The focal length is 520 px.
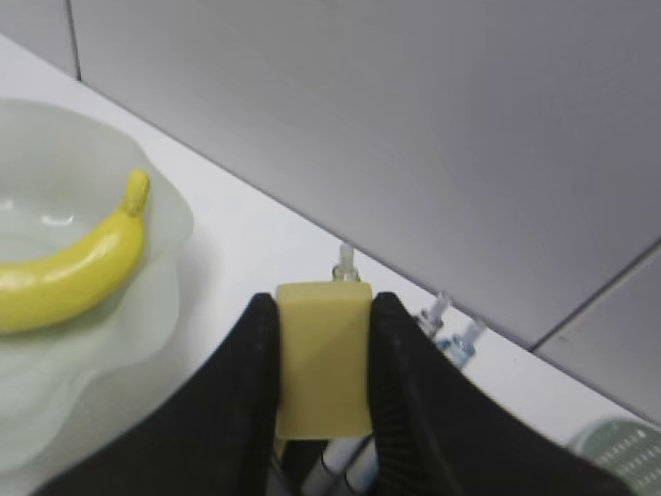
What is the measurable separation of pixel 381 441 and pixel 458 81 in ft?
0.67

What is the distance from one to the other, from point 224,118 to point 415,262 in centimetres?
16.3

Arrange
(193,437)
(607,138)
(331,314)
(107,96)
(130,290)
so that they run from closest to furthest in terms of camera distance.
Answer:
(193,437), (331,314), (607,138), (130,290), (107,96)

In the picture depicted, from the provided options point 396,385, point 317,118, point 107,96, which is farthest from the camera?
point 107,96

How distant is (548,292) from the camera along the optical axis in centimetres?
31.6

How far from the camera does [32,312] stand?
0.817 ft

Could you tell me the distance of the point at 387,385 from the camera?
3.89 inches

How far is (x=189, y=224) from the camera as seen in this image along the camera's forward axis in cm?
29.1

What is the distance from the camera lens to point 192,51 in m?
0.34

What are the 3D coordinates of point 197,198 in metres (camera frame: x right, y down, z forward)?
(-0.090, -0.033, 0.356)

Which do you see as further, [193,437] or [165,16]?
[165,16]

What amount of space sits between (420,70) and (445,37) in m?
0.02

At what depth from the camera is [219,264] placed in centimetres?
31.8

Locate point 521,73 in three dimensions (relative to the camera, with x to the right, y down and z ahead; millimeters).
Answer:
(90, -82, 244)

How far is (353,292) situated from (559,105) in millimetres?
183

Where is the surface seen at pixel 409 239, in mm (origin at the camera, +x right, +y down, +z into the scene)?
(52, -6, 342)

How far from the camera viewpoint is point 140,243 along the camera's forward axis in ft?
0.94

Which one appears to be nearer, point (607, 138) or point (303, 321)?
point (303, 321)

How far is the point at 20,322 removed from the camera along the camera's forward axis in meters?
0.25

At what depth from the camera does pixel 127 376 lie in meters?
0.27

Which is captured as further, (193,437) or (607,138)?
(607,138)

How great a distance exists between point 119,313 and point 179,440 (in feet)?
0.78

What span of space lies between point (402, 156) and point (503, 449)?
0.25 m
